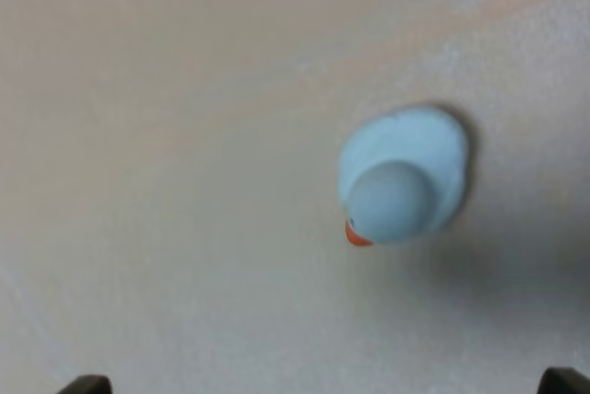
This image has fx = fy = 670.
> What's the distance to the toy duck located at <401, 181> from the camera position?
0.224 m.
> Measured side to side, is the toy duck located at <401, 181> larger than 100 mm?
Nope.
